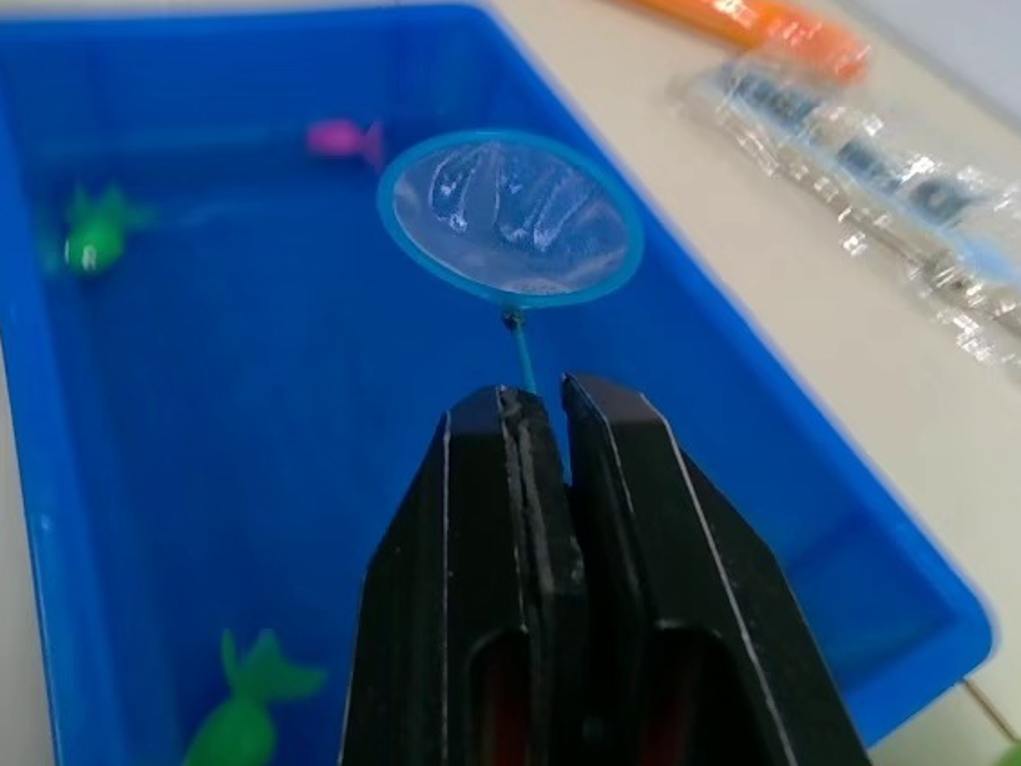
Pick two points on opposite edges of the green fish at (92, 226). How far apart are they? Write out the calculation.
Physical span ~ 2.6 cm
Endpoints: (69, 207), (122, 251)
Span in pixels = sqrt((122 - 69)**2 + (251 - 207)**2) = 69 px
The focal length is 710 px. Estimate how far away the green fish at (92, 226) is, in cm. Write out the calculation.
Depth = focal length * physical span / span in pixels = 710 * 2.6 / 69 = 26.8 cm
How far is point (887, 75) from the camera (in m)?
0.53
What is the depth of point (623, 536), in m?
0.06
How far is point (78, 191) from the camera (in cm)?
26.1
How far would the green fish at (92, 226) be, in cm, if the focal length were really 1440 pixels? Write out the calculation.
Depth = focal length * physical span / span in pixels = 1440 * 2.6 / 69 = 54.3 cm
